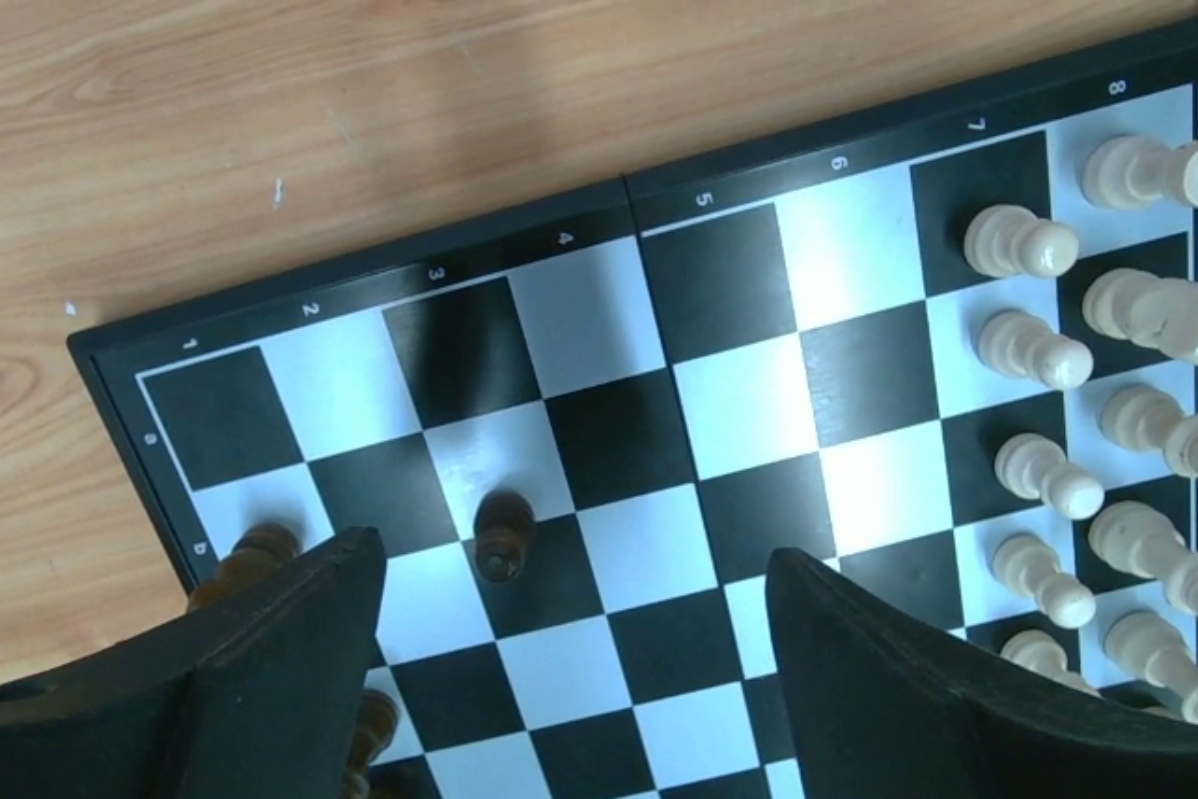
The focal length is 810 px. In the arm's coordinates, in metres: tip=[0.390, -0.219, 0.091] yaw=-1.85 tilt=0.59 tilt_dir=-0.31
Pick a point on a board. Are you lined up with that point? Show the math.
Board: pixel (663, 350)
Going straight down, the gripper lands at: (571, 462)
Offset right in the image ≈ 0.022 m
Offset up in the image ≈ 0.029 m
Image right, in the arm's axes = (cos(yaw), sin(yaw)) = (cos(-1.85), sin(-1.85)) = (-0.276, -0.961)
Image up, in the arm's axes = (-sin(yaw), cos(yaw)) = (0.961, -0.276)
Move = offset right × image right + offset up × image up = 0.022 × (-0.276, -0.961) + 0.029 × (0.961, -0.276) = (0.022, -0.029) m
Goal = tip + move = (0.390, -0.219) + (0.022, -0.029) = (0.412, -0.248) m
Distance to move = √(0.022² + (-0.029)²) = 0.036 m
Lined up (within 0.02 m)? 0.036 ≥ 0.02, so no
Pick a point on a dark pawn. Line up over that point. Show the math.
Dark pawn: pixel (504, 521)
Going straight down, the gripper lands at: (571, 462)
Offset right in the image ≈ -0.016 m
Offset up in the image ≈ -0.013 m
Image right, in the arm's axes = (cos(yaw), sin(yaw)) = (cos(-1.85), sin(-1.85)) = (-0.276, -0.961)
Image up, in the arm's axes = (-sin(yaw), cos(yaw)) = (0.961, -0.276)
Move = offset right × image right + offset up × image up = -0.016 × (-0.276, -0.961) + (-0.013) × (0.961, -0.276) = (-0.008, 0.019) m
Goal = tip + move = (0.390, -0.219) + (-0.008, 0.019) = (0.382, -0.200) m
Distance to move = √((-0.008)² + 0.019²) = 0.021 m
Lined up to begin with (within 0.02 m)? 0.021 ≥ 0.02, so no
